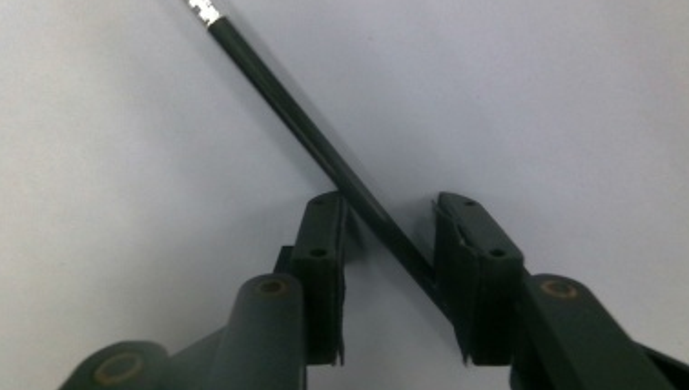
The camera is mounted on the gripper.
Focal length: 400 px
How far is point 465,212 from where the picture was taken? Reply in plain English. In camera coordinates, point 465,212 has a depth of 3.3 inches.
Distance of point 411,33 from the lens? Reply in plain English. Relative to the camera, point 411,33 sits at a depth of 3.9 inches.
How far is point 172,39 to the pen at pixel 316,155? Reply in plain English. Straight-line distance, point 172,39 to the pen at pixel 316,155: 1.8 inches.
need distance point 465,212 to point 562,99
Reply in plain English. Point 562,99 lies at a distance from point 465,212 of about 1.7 inches.
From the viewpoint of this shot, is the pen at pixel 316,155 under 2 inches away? no
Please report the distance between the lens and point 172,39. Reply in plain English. From where the picture was taken, point 172,39 is about 4.0 inches away.
